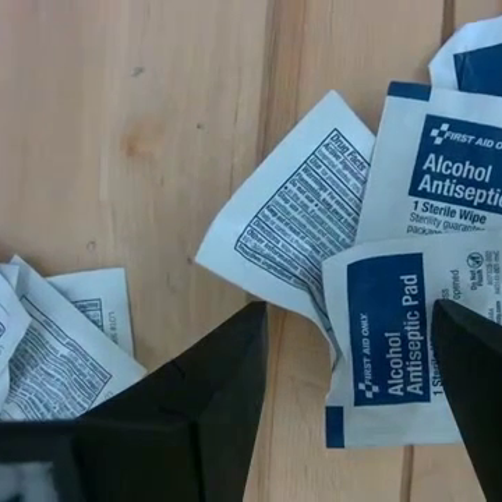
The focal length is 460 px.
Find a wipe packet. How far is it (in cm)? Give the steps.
Location: (391, 276)
Endpoints: (423, 238), (428, 443)
Size in the image = √((428 − 423)² + (443 − 238)²) = 205 px
True size ≈ 4.9 cm
Depth = focal length × true size ÷ size in the image = 460 × 4.9 ÷ 205 = 11.0 cm
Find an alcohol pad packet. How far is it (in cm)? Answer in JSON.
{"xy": [490, 161], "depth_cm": 10.3}
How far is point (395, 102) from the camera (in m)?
0.105
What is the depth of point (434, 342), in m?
0.105
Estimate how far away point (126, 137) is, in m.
0.121
